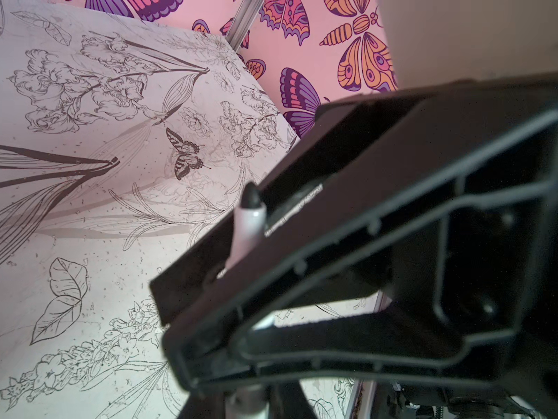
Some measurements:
distance camera to the surface at (191, 51) (cm) = 49
depth to the surface at (220, 14) (cm) = 58
estimated depth of the surface at (258, 103) (cm) = 58
depth reading for the surface at (102, 300) (cm) = 20
sensor-to-surface at (43, 234) distance (cm) = 19
spatial distance the surface at (217, 39) to the surface at (43, 234) (cm) = 60
depth reading for the surface at (73, 45) (cm) = 30
